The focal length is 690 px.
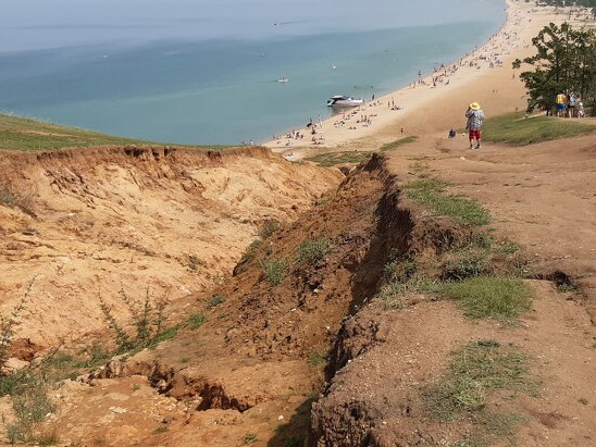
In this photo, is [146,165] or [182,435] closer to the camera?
[182,435]

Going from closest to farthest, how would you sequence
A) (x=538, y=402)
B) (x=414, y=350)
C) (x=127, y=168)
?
(x=538, y=402)
(x=414, y=350)
(x=127, y=168)

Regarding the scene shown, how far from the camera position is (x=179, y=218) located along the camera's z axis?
22.8 metres

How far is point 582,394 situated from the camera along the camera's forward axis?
664 cm

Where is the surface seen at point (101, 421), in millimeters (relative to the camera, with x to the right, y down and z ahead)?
(-3014, 3048, 11354)

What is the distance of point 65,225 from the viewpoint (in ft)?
65.2

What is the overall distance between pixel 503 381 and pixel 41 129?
26.7m

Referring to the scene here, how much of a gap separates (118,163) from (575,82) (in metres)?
34.7

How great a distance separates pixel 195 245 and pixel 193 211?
7.57 feet

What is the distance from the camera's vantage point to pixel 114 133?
77.3m

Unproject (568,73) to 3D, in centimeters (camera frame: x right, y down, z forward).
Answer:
(1900, -1053, 4636)

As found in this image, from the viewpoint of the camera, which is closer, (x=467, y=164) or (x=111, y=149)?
(x=467, y=164)

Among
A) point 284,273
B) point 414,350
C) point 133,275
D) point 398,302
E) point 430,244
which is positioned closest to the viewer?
point 414,350

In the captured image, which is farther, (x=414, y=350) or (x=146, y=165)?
(x=146, y=165)

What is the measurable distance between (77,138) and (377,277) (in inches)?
726

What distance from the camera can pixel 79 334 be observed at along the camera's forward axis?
55.0 ft

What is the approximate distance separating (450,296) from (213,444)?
12.3 feet

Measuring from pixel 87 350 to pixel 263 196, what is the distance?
1125 cm

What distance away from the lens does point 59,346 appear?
16288 millimetres

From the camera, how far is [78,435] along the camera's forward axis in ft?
35.9

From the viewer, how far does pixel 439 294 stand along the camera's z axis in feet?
31.1

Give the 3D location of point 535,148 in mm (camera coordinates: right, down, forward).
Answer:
(7953, -2504, 22333)

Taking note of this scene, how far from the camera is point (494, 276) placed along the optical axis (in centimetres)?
982
